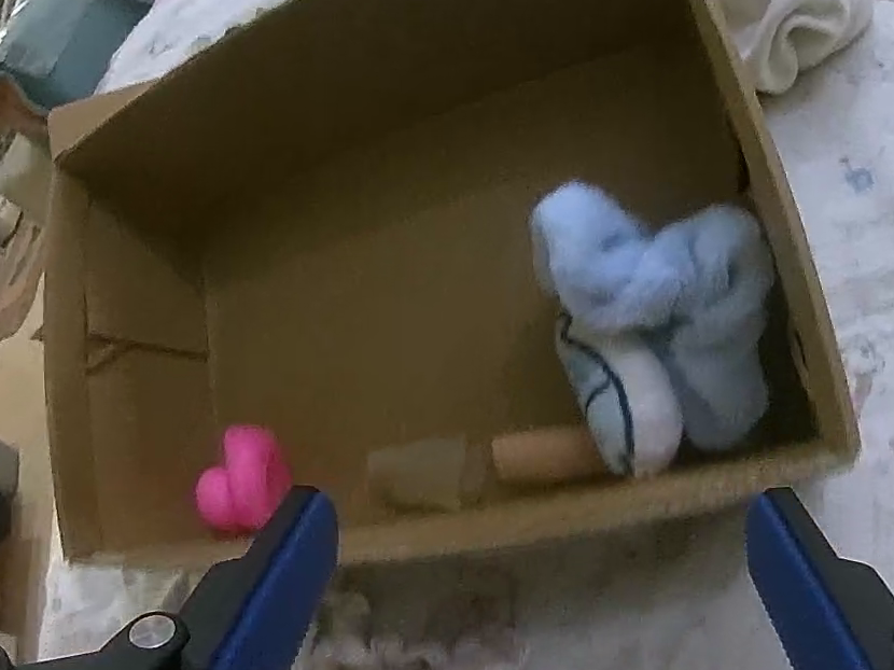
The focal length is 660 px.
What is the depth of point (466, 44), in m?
0.246
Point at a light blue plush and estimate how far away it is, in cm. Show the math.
Position in the image: (692, 285)
Edge pixels: (582, 182), (763, 372)
Size in the image = sqrt((763 - 582)**2 + (372 - 182)**2) = 262 px
True size ~ 8.1 cm
Depth = focal length * true size / size in the image = 660 * 8.1 / 262 = 20.4 cm
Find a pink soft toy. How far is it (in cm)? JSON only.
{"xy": [237, 494], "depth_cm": 25.2}
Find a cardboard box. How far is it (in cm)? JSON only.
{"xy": [291, 233], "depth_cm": 31.1}
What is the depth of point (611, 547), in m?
0.223
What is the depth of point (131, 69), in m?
0.490
